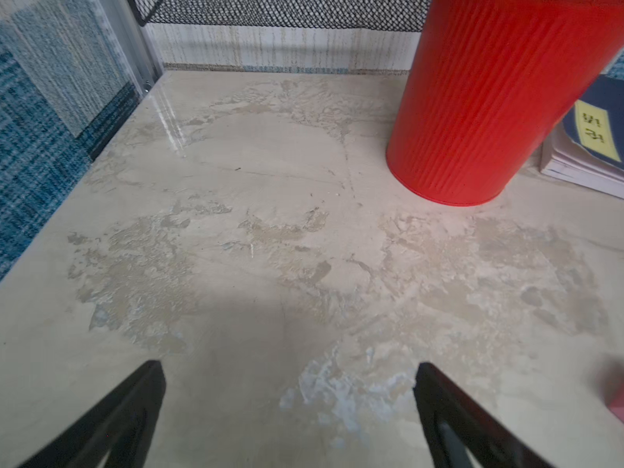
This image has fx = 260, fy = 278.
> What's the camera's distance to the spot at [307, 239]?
I'd say 204 millimeters.
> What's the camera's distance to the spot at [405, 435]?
I'd say 140 millimeters.
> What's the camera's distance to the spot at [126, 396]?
I'd say 73 millimeters.
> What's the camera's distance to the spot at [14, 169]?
I'd say 225 millimeters.
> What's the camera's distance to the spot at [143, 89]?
I'd say 364 millimeters.
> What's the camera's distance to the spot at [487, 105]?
I'd say 171 millimeters.
